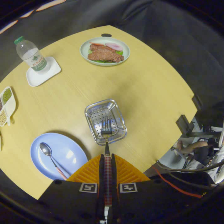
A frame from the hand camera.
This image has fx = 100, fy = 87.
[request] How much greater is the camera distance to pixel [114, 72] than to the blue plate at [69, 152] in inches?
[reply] Approximately 3 in.
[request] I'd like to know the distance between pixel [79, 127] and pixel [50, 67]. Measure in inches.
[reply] Approximately 12 in.
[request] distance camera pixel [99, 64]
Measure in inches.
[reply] Approximately 13 in.
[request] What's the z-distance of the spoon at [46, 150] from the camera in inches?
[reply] Approximately 10 in.
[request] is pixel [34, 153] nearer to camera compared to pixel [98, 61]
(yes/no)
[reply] Yes.
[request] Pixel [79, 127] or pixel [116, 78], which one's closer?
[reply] Pixel [79, 127].
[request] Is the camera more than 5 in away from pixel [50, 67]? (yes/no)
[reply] Yes.
